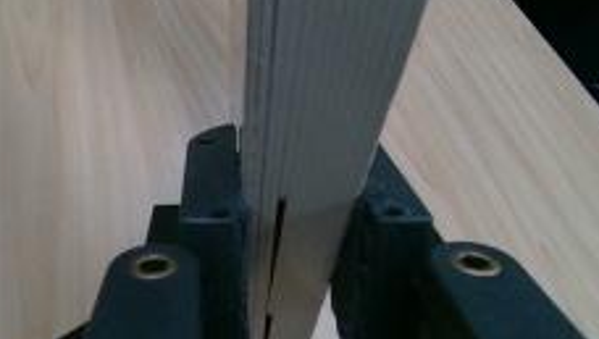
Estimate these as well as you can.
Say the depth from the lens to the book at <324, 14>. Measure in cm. 6 cm or so.
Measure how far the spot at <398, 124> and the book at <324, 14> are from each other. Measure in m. 0.33 m
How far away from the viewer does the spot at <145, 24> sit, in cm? The depth is 33 cm.
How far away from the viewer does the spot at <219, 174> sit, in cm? Roughly 9 cm.
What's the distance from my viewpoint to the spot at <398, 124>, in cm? 38 cm.
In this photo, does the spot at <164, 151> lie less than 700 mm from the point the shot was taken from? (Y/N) Y
